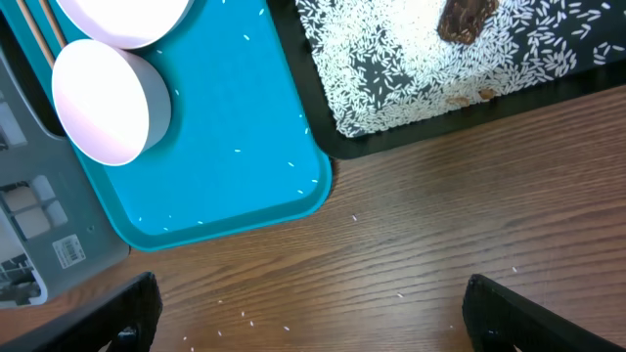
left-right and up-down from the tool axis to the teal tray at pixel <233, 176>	Left by 0.083 metres, then down by 0.070 metres
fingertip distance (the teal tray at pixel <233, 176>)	0.256 metres
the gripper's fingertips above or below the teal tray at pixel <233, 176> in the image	Below
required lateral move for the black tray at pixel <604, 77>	Right
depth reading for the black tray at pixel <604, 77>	0.210 metres
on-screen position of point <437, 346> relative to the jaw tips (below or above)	Below
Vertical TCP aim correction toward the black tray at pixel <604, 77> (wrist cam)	Up
